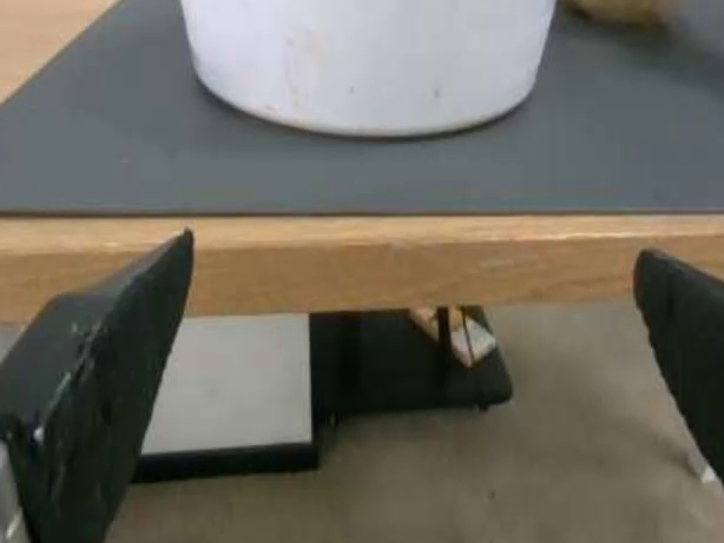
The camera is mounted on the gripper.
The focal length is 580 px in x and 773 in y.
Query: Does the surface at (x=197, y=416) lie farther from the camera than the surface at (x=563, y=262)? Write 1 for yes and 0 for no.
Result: 1
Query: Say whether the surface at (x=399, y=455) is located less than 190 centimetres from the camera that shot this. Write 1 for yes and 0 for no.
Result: 1
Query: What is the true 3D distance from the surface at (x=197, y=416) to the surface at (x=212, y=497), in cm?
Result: 12.5
